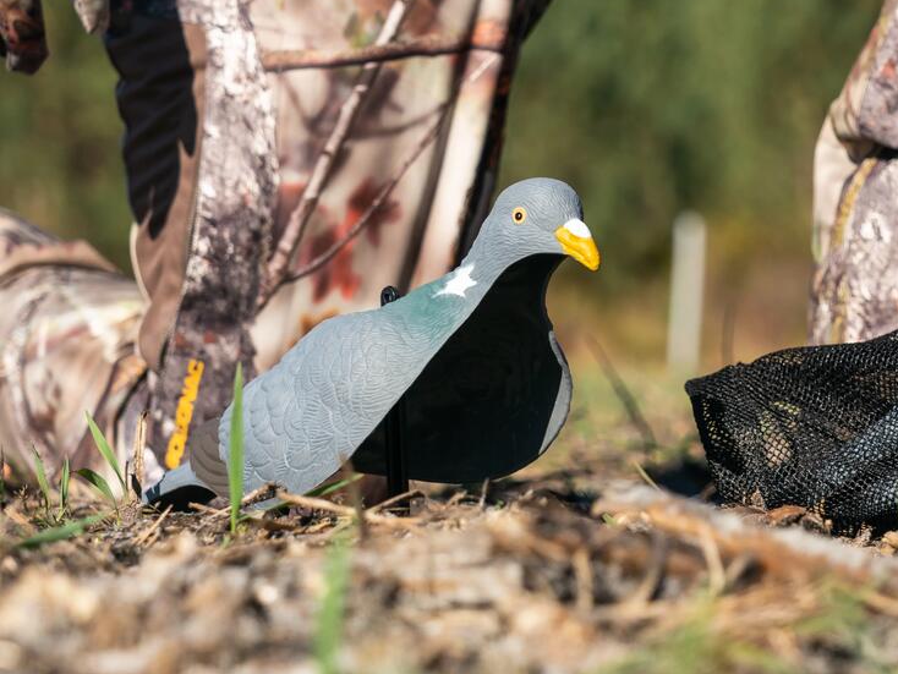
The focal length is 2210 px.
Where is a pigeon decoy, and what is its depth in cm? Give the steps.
Location: (426, 360)
Endpoints: (148, 503), (598, 262)
Apparent size = √((598 − 148)² + (503 − 262)²) = 510 px
Actual size ≈ 35.0 cm
Depth = focal length × actual size ÷ apparent size = 2210 × 35.0 ÷ 510 = 151.7 cm
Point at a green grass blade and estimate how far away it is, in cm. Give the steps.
Location: (236, 451)
Endpoints: (231, 535), (239, 363)
Apparent size = √((239 − 231)² + (535 − 363)²) = 172 px
Actual size ≈ 11.0 cm
Depth = focal length × actual size ÷ apparent size = 2210 × 11.0 ÷ 172 = 141.3 cm
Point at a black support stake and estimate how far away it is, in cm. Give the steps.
Location: (394, 427)
Endpoints: (388, 285), (399, 496)
Apparent size = √((399 − 388)² + (496 − 285)²) = 211 px
Actual size ≈ 14.5 cm
Depth = focal length × actual size ÷ apparent size = 2210 × 14.5 ÷ 211 = 151.9 cm
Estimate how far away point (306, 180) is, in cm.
187.1
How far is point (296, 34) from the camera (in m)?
1.86
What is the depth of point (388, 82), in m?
1.88
